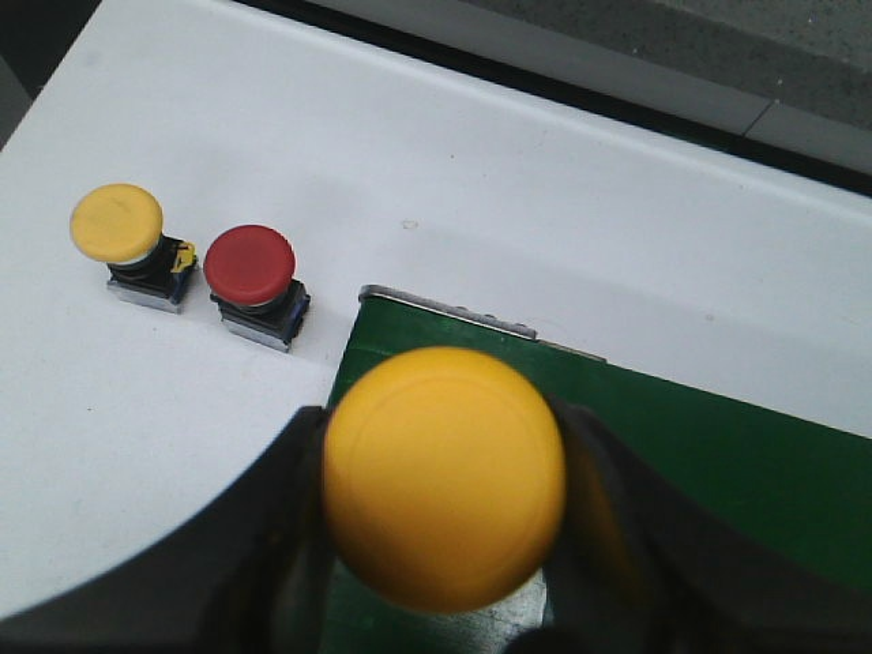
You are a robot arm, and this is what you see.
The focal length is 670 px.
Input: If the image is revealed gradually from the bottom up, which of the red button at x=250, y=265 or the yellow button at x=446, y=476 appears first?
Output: the yellow button
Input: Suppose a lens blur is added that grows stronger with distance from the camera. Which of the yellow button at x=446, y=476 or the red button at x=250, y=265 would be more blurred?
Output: the red button
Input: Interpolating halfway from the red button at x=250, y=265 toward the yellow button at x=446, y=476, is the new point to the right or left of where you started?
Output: right
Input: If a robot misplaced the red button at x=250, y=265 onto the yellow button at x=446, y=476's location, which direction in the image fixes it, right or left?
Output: left
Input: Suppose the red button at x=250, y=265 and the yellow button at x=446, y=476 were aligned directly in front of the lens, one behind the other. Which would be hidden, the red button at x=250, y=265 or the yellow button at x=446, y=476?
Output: the red button
